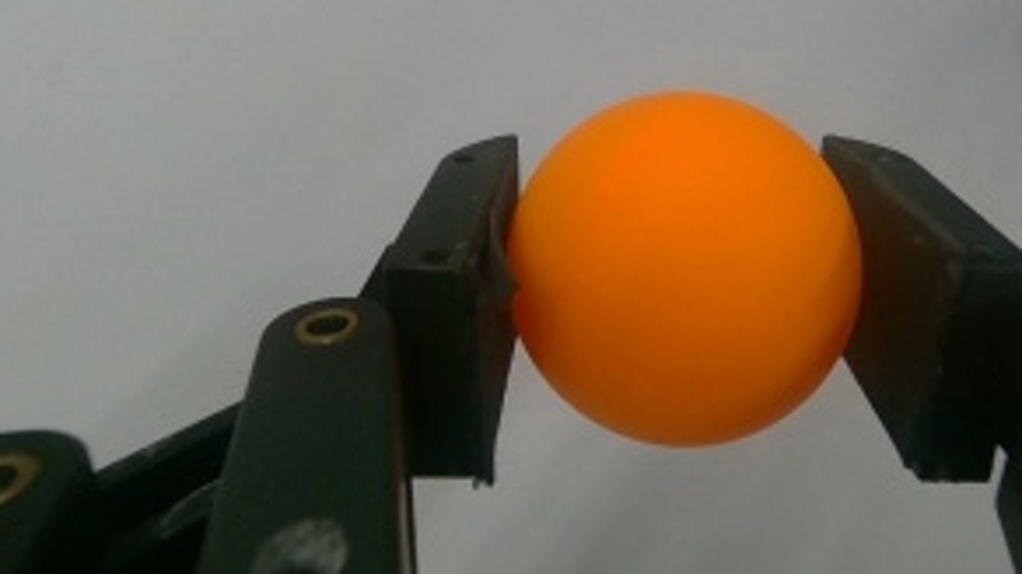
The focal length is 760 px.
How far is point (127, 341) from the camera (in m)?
0.17
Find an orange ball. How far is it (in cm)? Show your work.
Pixel: (680, 232)
Edges: (512, 267), (859, 267)
Size in the image = 859 − 512 = 347 px
Real size ≈ 4.0 cm
Distance = focal length × real size / size in the image = 760 × 4.0 / 347 = 8.8 cm
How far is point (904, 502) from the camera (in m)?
0.16
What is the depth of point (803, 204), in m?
0.09
